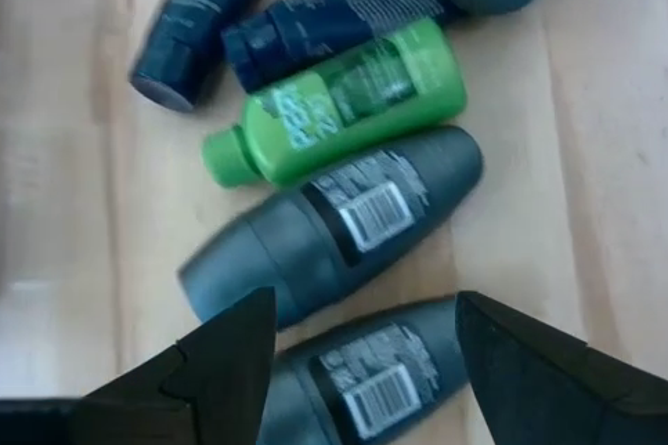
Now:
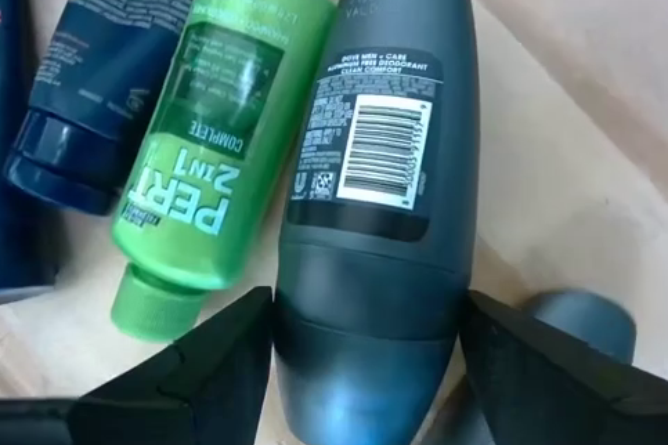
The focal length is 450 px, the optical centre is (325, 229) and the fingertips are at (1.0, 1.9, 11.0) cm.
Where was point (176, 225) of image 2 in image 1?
[280, 127]
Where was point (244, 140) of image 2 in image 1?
[355, 118]
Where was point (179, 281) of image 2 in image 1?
[257, 156]
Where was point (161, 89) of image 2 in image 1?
[337, 54]
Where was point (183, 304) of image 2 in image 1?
[245, 171]
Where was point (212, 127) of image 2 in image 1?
[344, 96]
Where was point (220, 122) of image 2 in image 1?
[352, 98]
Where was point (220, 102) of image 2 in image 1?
[362, 90]
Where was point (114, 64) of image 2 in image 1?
[329, 25]
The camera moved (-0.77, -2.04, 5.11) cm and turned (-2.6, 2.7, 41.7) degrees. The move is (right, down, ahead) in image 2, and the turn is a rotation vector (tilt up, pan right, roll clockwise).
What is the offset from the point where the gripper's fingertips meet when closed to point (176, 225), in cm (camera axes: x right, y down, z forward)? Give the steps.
Match in image 1: (280, 127)
Lens distortion: small
Corrected for the turn = (280, 127) rotated by (2.6, -2.7, -41.7) degrees = (195, 171)
Disparity in y = 171 − 225 = -54 px
Pixels from centre = 171 − 229 = -58 px
Depth = (focal length × move down − pixels from centre × move ahead) ÷ disparity = (450 × (-2.04) − (-58) × 5.11) ÷ (-54) = (-918 − (-296.38)) ÷ (-54) = -621.62 ÷ (-54) = 11.5 cm
Right of the camera = (x − centre x) × depth ÷ focal length = (176 − 325) × 11.5 ÷ 450 = -3.8 cm
Down from the camera = (y − centre y) × depth ÷ focal length = (225 − 229) × 11.5 ÷ 450 = -0.1 cm
From the fingertips = (right, down, depth) − fingertips = (-3.8, -0.1, 11.5) − (1.0, 1.9, 11.0) = (-4.8, -2.0, 0.5) cm
Between the fingers? maybe
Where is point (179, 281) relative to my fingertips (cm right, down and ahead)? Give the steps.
Match in image 1: (257, 156)
Lens distortion: small
Corrected for the turn = (257, 156) rotated by (2.6, -2.7, -41.7) degrees = (197, 208)
Disparity in y = 208 − 281 = -73 px
Pixels from centre = 208 − 229 = -21 px
Depth = (focal length × move down − pixels from centre × move ahead) ÷ disparity = (450 × (-2.04) − (-21) × 5.11) ÷ (-73) = (-918 − (-107.31)) ÷ (-73) = -810.69 ÷ (-73) = 11.1 cm
Right of the camera = (x − centre x) × depth ÷ focal length = (179 − 325) × 11.1 ÷ 450 = -3.6 cm
Down from the camera = (y − centre y) × depth ÷ focal length = (281 − 229) × 11.1 ÷ 450 = 1.3 cm
From the fingertips = (right, down, depth) − fingertips = (-3.6, 1.3, 11.1) − (1.0, 1.9, 11.0) = (-4.6, -0.6, 0.1) cm
Between the fingers? maybe
